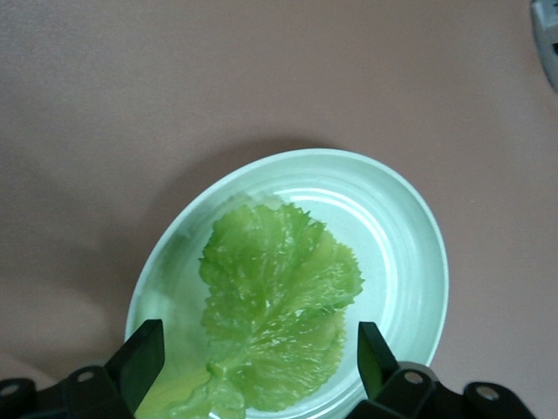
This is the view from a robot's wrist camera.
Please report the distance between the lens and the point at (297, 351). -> 6.7 in.
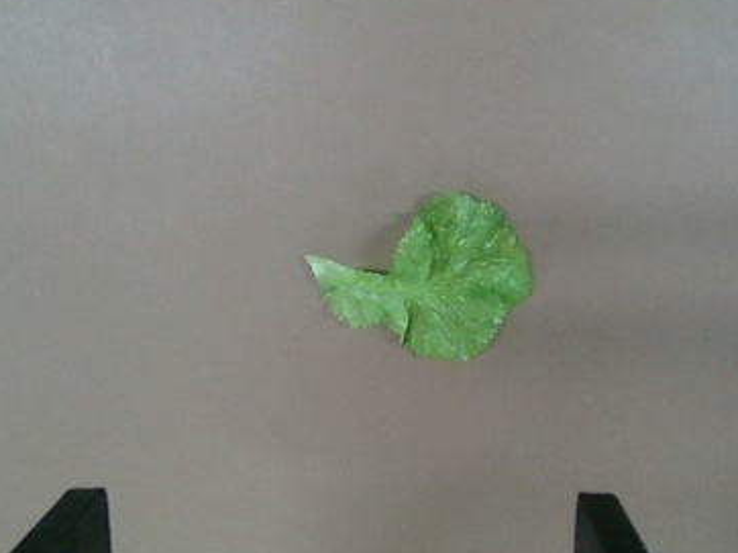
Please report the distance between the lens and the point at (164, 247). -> 23.8 in.
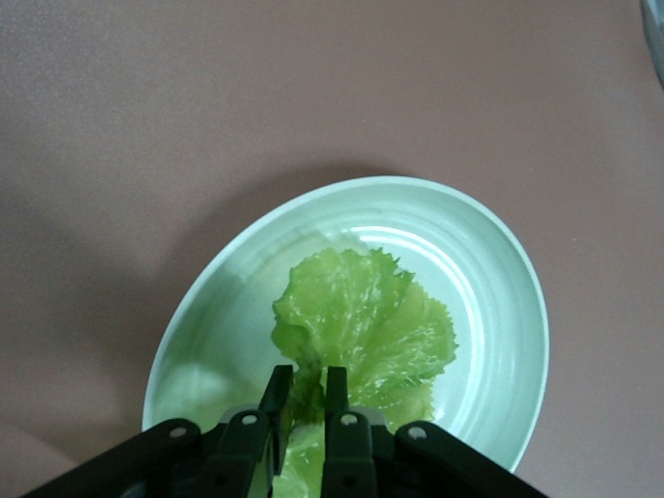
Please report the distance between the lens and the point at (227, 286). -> 6.1 in.
